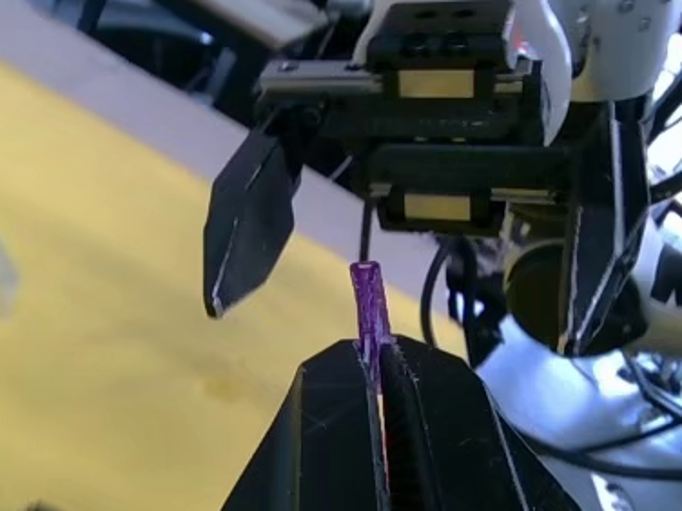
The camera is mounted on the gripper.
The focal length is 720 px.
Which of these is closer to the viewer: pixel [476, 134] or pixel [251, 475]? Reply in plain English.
Pixel [251, 475], I think.
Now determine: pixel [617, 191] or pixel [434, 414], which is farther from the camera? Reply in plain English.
I'd go with pixel [617, 191].
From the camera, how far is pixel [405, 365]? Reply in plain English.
Its depth is about 8.2 centimetres.
